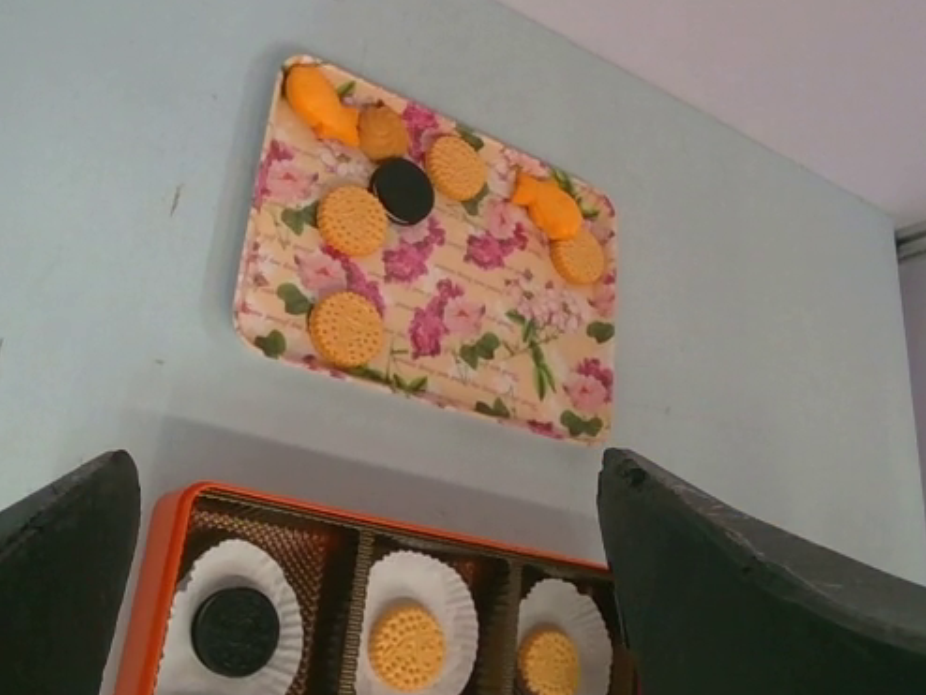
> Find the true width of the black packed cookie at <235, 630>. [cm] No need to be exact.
Around 5 centimeters.
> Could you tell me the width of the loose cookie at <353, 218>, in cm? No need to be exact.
Around 5 centimeters.
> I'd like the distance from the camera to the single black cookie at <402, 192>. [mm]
Around 549 millimeters.
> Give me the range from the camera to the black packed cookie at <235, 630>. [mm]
Around 426 millimeters.
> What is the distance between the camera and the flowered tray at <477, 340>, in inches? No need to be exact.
Around 22 inches.
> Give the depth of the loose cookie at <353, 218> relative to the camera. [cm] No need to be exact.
Around 53 centimeters.
